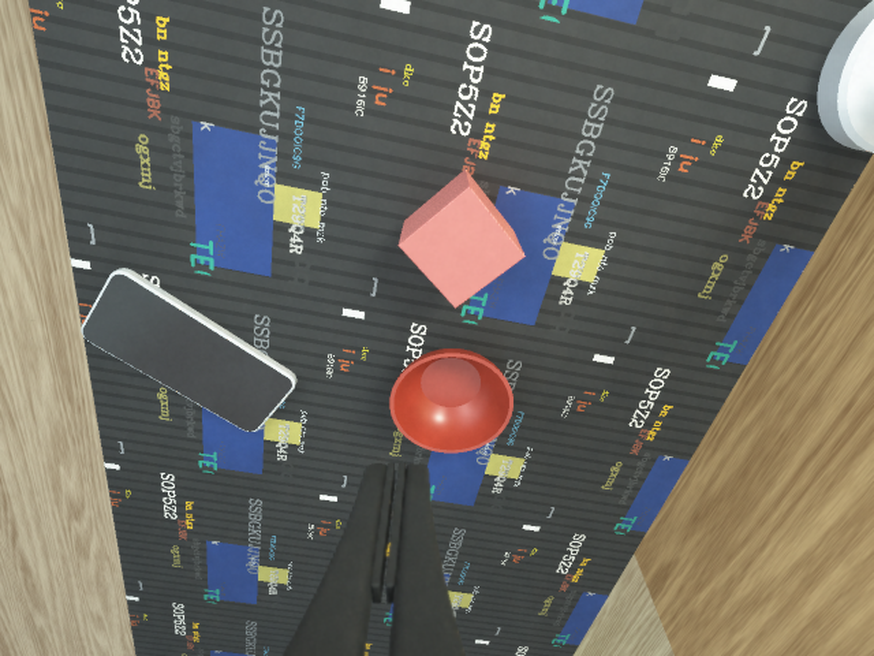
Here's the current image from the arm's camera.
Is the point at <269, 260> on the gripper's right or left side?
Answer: left
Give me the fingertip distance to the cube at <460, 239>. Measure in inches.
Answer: 7.2
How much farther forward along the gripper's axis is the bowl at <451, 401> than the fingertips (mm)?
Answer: 233
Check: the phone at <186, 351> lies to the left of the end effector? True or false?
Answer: True.
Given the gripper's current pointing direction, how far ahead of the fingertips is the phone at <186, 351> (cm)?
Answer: 22.8
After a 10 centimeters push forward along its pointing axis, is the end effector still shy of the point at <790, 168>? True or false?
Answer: True.
